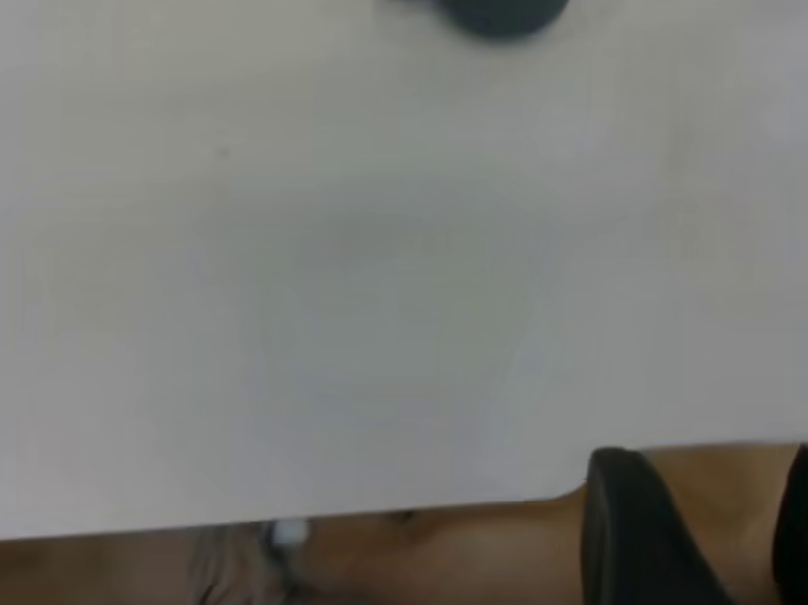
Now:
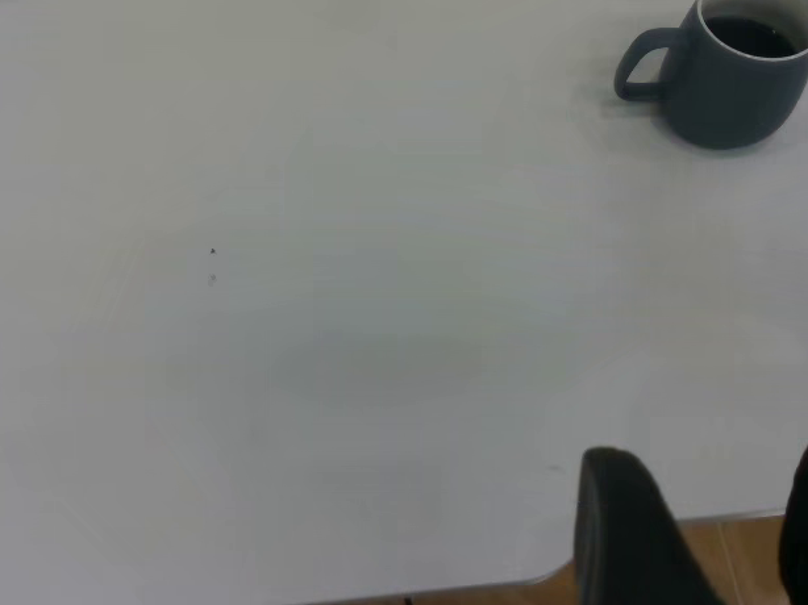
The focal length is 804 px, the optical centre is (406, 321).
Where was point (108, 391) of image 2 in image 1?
[124, 302]
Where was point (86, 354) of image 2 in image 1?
[100, 263]
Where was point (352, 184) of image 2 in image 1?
[372, 81]
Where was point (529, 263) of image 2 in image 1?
[560, 174]
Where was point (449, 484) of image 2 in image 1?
[468, 405]
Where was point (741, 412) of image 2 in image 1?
[771, 337]
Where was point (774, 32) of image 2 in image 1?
out of view
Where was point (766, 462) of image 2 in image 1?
[792, 389]
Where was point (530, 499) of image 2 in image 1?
[550, 421]
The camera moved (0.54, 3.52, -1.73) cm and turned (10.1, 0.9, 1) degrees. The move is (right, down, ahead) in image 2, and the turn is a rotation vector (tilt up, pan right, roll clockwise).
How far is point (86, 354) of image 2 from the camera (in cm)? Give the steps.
Same point in image 1: (100, 263)
Lens distortion: small
Corrected for the turn = (100, 263) rotated by (-10.1, -0.9, -1) degrees = (85, 411)
Shift in y = 411 - 354 = 57 px
Pixels from centre = 411 - 321 = 90 px
Depth = (focal length * move down - pixels from centre * move ahead) / shift = (804 * 3.52 - 90 * (-1.73)) / 57 = (2830.08 - (-155.7)) / 57 = 2985.78 / 57 = 52.4 cm
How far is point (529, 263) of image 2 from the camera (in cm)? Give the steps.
Same point in image 1: (560, 174)
Lens distortion: small
Corrected for the turn = (560, 174) rotated by (-10.1, -0.9, -1) degrees = (543, 315)
Shift in y = 315 - 263 = 52 px
Pixels from centre = 315 - 321 = -6 px
Depth = (focal length * move down - pixels from centre * move ahead) / shift = (804 * 3.52 - (-6) * (-1.73)) / 52 = (2830.08 - 10.38) / 52 = 2819.7 / 52 = 54.2 cm
